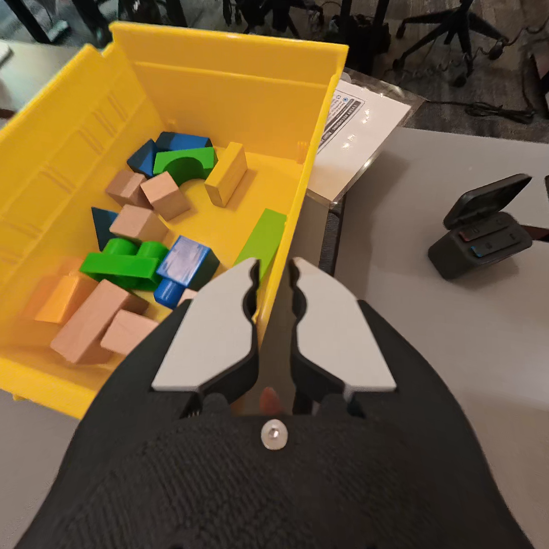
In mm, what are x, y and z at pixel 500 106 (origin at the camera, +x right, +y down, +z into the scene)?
(1296, -966, 1323)

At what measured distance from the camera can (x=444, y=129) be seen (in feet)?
4.210

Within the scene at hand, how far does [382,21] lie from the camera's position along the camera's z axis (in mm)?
1245

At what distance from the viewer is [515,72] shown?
1.429 m

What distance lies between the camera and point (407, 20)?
59.92 inches

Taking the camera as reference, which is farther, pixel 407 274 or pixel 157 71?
pixel 407 274

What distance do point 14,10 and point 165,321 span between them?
295.7 centimetres

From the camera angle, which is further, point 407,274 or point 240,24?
point 240,24

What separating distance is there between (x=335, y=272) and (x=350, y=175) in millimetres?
113

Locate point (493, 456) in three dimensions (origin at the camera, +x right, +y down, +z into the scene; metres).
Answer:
(0.207, 0.172, 0.218)

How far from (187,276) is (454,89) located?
2019mm

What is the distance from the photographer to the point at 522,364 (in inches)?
9.65

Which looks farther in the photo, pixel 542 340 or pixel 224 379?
pixel 542 340

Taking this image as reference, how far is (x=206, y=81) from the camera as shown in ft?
0.715

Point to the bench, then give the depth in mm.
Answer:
[445,341], 257 mm

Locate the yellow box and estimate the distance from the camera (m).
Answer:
[226, 89], 0.220 m

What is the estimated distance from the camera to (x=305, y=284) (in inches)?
4.09

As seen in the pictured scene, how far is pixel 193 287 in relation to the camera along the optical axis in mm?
190

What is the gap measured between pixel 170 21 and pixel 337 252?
2.313m
